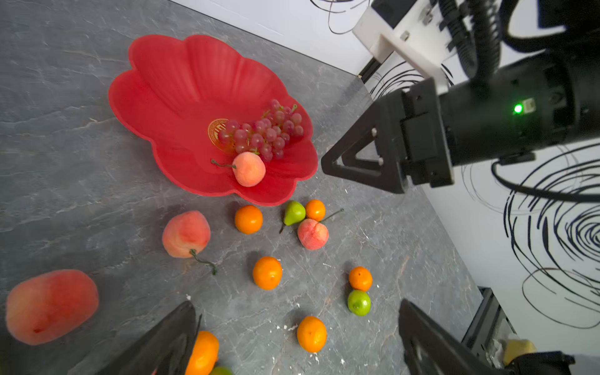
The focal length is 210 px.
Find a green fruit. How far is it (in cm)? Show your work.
Pixel: (359, 301)
Endpoints: (347, 303), (370, 303)
Span in pixels = 370 − 347 = 23 px
Physical span ≈ 3.0 cm
Depth = focal length × physical span ÷ span in pixels = 210 × 3.0 ÷ 23 = 27.4 cm
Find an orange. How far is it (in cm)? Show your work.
Pixel: (267, 271)
Endpoints: (254, 268), (281, 278)
Span in pixels = √((281 − 254)² + (278 − 268)²) = 29 px
Physical span ≈ 3.2 cm
Depth = focal length × physical span ÷ span in pixels = 210 × 3.2 ÷ 29 = 23.2 cm
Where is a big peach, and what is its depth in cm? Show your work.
Pixel: (313, 233)
Endpoints: (298, 228), (326, 242)
Span in pixels = √((326 − 298)² + (242 − 228)²) = 31 px
Physical span ≈ 4.1 cm
Depth = focal length × physical span ÷ span in pixels = 210 × 4.1 ÷ 31 = 27.8 cm
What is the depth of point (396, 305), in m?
0.351
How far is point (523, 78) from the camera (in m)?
0.122
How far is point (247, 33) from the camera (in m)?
0.462
